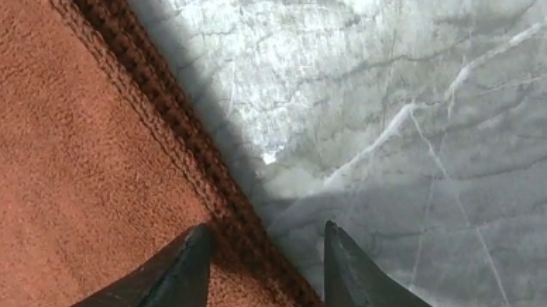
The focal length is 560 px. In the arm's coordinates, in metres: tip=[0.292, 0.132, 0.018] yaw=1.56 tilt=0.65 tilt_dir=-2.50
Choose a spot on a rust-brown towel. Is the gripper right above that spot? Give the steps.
Rust-brown towel: pixel (17, 149)
Going straight down, the gripper lands at: (279, 226)
Error right in the picture: about -0.085 m
Error up in the picture: about 0.014 m
Picture right, in the arm's axes = (cos(yaw), sin(yaw)) = (cos(1.56), sin(1.56)) = (0.011, 1.000)
Picture up, in the arm's axes = (-sin(yaw), cos(yaw)) = (-1.000, 0.011)
Move = error right * picture right + error up * picture up = -0.085 * (0.011, 1.000) + 0.014 * (-1.000, 0.011) = (-0.015, -0.085) m
Goal = tip + move = (0.292, 0.132) + (-0.015, -0.085) = (0.277, 0.047) m
Length of the move = sqrt((-0.015)^2 + (-0.085)^2) = 0.086 m
Lined up (within 0.02 m)? 0.086 >= 0.02, so no
